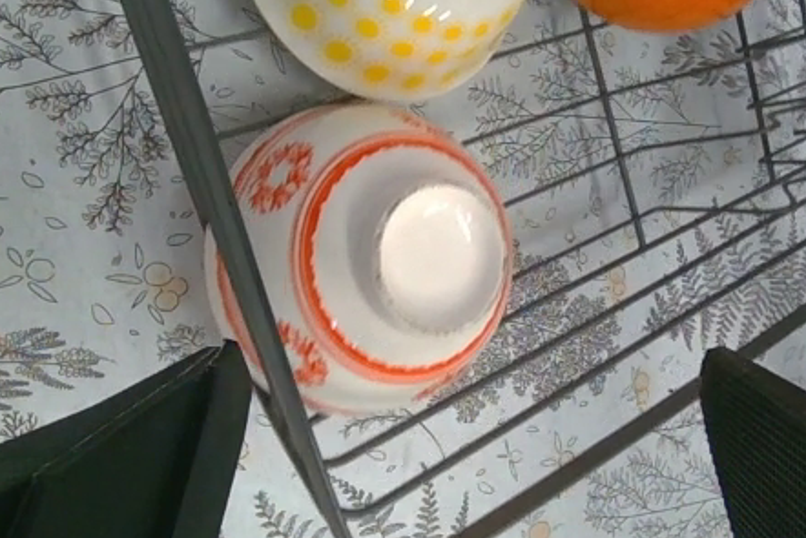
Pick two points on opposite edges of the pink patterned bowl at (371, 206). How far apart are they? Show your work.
Physical size ≈ 9.9 cm
Edges: (341, 104), (428, 394)
Apparent size = sqrt((428 - 341)^2 + (394 - 104)^2) = 303 px
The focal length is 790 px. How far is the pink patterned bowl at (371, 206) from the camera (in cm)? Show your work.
Depth = focal length * physical size / apparent size = 790 * 9.9 / 303 = 25.8 cm
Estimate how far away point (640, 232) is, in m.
0.41
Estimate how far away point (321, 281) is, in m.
0.24
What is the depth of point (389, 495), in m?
0.33
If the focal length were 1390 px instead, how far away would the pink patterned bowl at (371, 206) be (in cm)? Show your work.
Depth = focal length * physical size / apparent size = 1390 * 9.9 / 303 = 45.4 cm
